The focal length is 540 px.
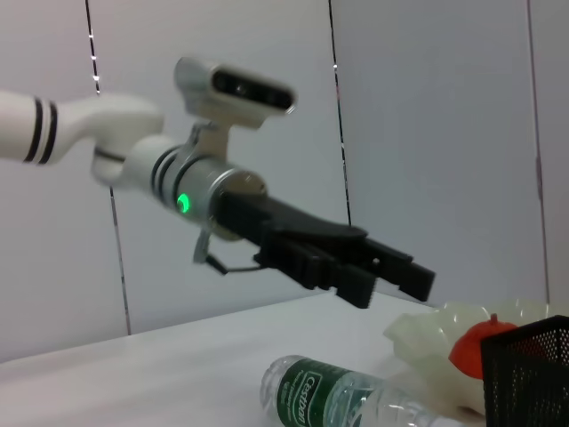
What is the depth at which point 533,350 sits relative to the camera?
13.71 inches

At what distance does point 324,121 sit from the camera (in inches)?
38.08

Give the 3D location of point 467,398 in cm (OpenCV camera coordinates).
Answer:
(15.0, 15.6, 46.1)

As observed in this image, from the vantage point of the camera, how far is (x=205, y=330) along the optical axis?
814 millimetres

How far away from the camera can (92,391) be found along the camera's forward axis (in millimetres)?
613

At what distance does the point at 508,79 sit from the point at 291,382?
1.450 ft

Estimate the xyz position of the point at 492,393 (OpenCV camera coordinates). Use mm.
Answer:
(121, 107, 326)

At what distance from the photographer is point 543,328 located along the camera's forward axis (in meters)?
0.351

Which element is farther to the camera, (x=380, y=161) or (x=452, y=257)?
(x=380, y=161)

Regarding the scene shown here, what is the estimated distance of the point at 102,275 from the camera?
2.757 feet

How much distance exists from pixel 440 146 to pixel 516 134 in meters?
0.131

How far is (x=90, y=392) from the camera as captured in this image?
2.014 feet

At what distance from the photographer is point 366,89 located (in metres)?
0.902

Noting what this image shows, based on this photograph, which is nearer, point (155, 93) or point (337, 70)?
point (155, 93)

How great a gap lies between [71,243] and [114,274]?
0.079 metres

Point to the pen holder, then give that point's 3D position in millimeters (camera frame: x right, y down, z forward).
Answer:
[534, 374], at (133, 87, 296)

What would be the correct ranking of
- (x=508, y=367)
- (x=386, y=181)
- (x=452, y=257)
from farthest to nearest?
(x=386, y=181)
(x=452, y=257)
(x=508, y=367)

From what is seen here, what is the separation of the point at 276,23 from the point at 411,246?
0.438 meters

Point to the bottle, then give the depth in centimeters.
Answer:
[337,396], 40.9 centimeters
